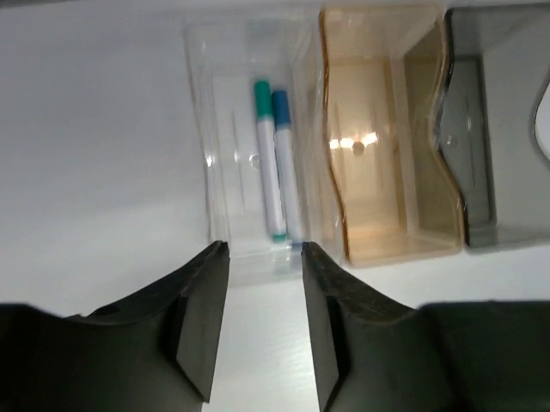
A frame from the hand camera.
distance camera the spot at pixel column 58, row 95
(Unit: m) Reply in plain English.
Around 0.24 m.
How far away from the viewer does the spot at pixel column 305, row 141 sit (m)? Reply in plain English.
Roughly 0.26 m.
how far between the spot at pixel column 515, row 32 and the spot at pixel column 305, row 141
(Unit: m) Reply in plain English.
Straight line: 0.17 m.
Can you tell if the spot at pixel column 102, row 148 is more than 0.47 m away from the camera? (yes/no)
no
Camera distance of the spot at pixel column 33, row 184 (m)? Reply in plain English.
0.24 m.
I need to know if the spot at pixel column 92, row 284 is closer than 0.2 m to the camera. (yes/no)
no
